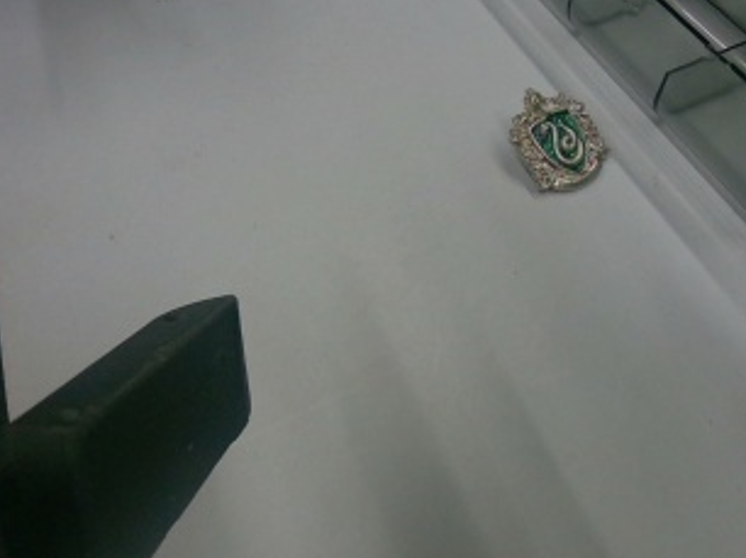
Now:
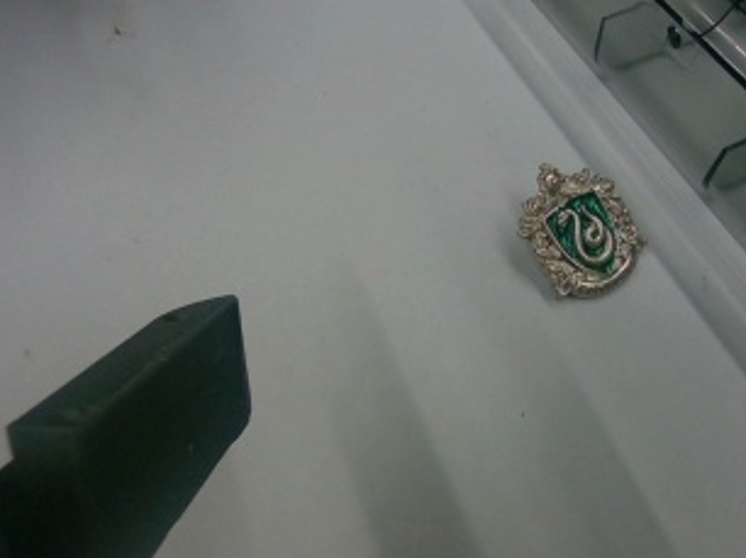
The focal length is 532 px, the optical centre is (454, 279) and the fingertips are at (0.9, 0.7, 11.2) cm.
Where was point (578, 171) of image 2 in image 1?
[556, 95]
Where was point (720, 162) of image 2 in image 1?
[664, 84]
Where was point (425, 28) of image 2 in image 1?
out of view
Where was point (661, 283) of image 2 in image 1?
[622, 181]
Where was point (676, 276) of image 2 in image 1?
[633, 176]
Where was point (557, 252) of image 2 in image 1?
[539, 154]
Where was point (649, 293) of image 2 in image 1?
[613, 189]
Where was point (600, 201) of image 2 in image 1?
[573, 117]
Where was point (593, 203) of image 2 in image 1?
[567, 118]
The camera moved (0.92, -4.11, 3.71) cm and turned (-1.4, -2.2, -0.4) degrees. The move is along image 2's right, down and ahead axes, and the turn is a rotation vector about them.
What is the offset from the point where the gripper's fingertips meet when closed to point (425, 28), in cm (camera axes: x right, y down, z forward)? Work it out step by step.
In image 1: out of view, so can't triangulate
Estimated depth ~ 20.5 cm
Right of the camera = (x - centre x) * depth / focal length = (425 - 454) * 20.5 / 532 = -1.1 cm
Down from the camera = (y - centre y) * depth / focal length = (28 - 279) * 20.5 / 532 = -9.7 cm
From the fingertips = (right, down, depth) - fingertips = (-1.1, -9.7, 20.5) - (0.9, 0.7, 11.2) = (-2.0, -10.4, 9.3) cm
Between the fingers? no
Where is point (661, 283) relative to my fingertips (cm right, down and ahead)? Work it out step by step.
In image 1: (622, 181)
Lens distortion: small
With the camera's turn undone = (622, 181) rotated by (1.4, 2.2, 0.4) degrees = (646, 167)
Parallax in y = 167 - 283 = -116 px
Pixels from centre = 167 - 279 = -112 px
Depth = (focal length * move down - pixels from centre * move ahead) / parallax = (532 * (-4.11) - (-112) * 3.71) / (-116) = (-2186.52 - (-415.52)) / (-116) = -1771 / (-116) = 15.3 cm
Right of the camera = (x - centre x) * depth / focal length = (661 - 454) * 15.3 / 532 = 6.0 cm
Down from the camera = (y - centre y) * depth / focal length = (283 - 279) * 15.3 / 532 = 0.1 cm
From the fingertips = (right, down, depth) - fingertips = (6.0, 0.1, 15.3) - (0.9, 0.7, 11.2) = (5.1, -0.6, 4.1) cm
Between the fingers? no
